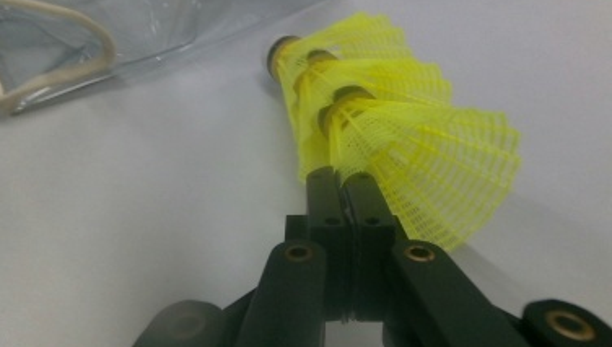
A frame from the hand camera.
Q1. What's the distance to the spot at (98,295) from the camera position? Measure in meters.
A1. About 0.130 m.

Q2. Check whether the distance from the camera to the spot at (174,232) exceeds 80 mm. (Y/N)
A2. Y

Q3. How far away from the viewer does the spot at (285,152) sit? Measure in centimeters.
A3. Roughly 17.4 cm from the viewpoint.

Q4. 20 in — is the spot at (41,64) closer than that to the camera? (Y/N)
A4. Y

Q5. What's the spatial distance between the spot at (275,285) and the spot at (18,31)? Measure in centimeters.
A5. The distance is about 29.3 cm.

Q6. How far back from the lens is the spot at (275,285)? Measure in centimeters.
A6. Maybe 6.2 cm.

